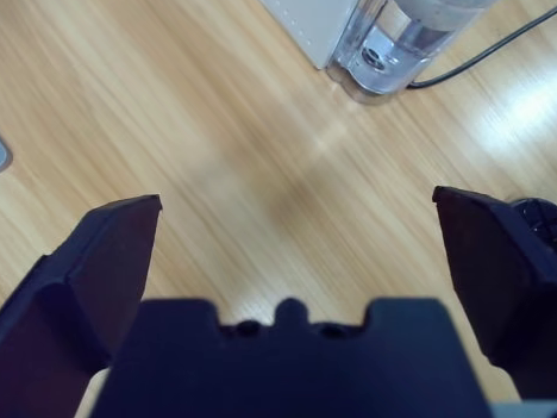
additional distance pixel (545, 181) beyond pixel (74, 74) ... 52 millimeters
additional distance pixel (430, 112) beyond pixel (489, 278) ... 279 millimeters
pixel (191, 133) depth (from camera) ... 325 millimeters
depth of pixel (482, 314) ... 89 millimeters
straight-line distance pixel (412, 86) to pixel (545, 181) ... 179 millimeters
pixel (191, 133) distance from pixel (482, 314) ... 287 millimeters
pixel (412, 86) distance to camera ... 363 millimeters
